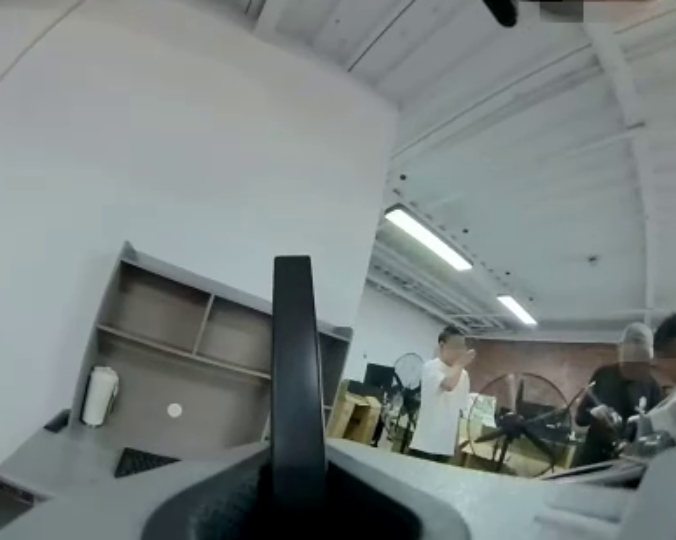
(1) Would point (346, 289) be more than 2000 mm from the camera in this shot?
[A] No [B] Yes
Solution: [A]
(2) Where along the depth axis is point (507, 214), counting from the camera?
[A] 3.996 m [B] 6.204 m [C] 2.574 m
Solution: [C]
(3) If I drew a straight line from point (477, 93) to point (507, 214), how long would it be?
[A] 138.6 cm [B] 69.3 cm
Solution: [A]
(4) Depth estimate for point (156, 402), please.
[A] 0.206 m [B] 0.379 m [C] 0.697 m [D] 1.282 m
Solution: [C]
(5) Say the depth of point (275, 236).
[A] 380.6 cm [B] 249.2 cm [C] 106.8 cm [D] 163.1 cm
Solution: [C]
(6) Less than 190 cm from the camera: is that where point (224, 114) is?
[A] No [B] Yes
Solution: [B]
